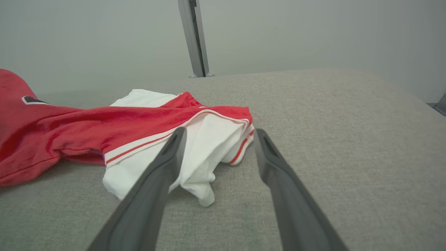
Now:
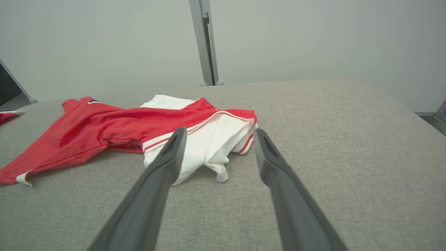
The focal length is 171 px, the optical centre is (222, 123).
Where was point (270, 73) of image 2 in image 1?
[265, 63]
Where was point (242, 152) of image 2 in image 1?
[234, 162]
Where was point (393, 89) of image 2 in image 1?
[394, 79]
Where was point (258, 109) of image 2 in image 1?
[252, 104]
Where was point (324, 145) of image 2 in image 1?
[335, 150]
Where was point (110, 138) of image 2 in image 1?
[62, 149]
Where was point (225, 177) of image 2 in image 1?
[211, 201]
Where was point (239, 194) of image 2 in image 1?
[228, 222]
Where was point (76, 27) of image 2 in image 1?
[48, 13]
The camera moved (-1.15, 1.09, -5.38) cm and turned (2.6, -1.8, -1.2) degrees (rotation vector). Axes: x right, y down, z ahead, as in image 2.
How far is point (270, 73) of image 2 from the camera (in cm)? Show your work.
Match in image 1: (265, 63)
Lens distortion: small
With the camera's turn undone = (265, 63) rotated by (-2.6, 1.8, 1.2) degrees = (271, 72)
Shift in x = 271 - 270 = 1 px, too small to triangulate
Depth by eye: about 69.3 cm
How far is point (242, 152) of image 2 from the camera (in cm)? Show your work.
Match in image 1: (234, 162)
Lens distortion: small
With the camera's turn undone = (234, 162) rotated by (-2.6, 1.8, 1.2) degrees = (239, 171)
Shift in y = 171 - 152 = 19 px
Pixels from centre = 171 - 123 = 48 px
Depth = (focal length * move down - pixels from centre * move ahead) / shift = (171 * 1.09 - 48 * (-5.38)) / 19 = (186.39 - (-258.24)) / 19 = 444.63 / 19 = 23.4 cm
